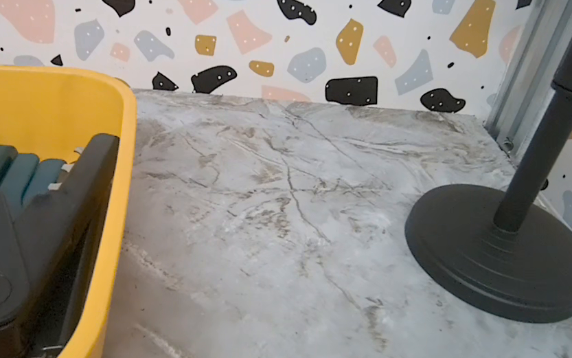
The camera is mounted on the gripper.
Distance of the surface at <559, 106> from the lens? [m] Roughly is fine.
Approximately 0.27 m.
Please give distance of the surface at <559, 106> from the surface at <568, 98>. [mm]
Looks like 6 mm.
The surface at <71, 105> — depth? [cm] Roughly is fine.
The depth is 30 cm.
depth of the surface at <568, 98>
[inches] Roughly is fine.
Approximately 10 in.
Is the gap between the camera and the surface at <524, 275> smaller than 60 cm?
Yes.
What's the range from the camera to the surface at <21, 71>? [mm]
290 mm, roughly.
